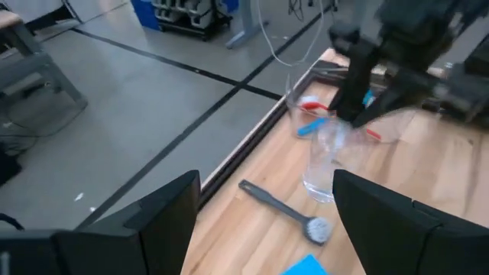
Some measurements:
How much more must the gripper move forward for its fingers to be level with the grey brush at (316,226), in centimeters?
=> 23 cm
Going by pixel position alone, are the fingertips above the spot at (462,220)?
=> yes
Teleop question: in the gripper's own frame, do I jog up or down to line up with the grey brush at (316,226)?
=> down
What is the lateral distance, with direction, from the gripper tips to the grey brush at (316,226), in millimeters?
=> 101 mm right
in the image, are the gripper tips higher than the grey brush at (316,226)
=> yes
